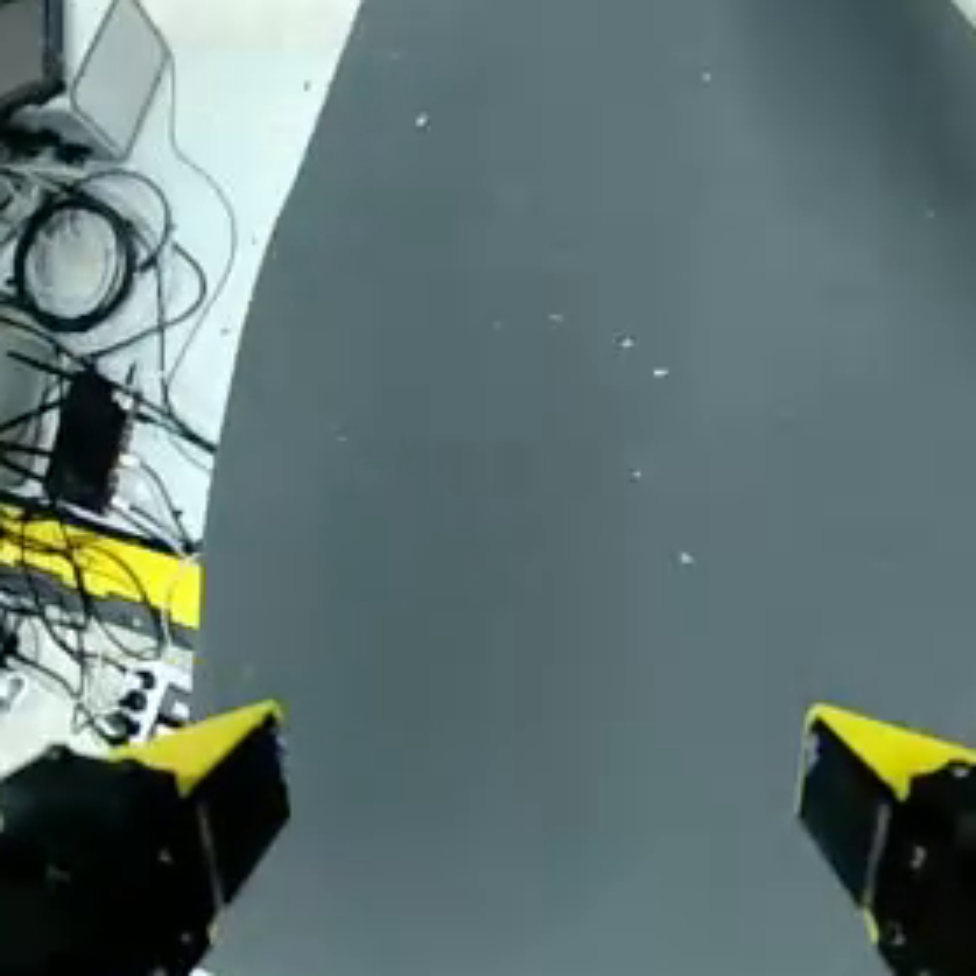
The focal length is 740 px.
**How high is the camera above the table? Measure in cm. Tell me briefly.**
The lens's height over the table is 36.9 cm.

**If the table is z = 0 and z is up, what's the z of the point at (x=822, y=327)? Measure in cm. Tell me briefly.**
The point at (x=822, y=327) is 0.0 cm above the table.

